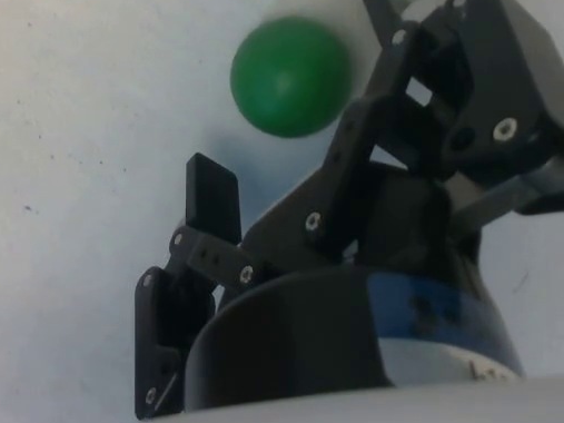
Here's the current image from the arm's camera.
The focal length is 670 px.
estimated width of the ball = 4.3 cm
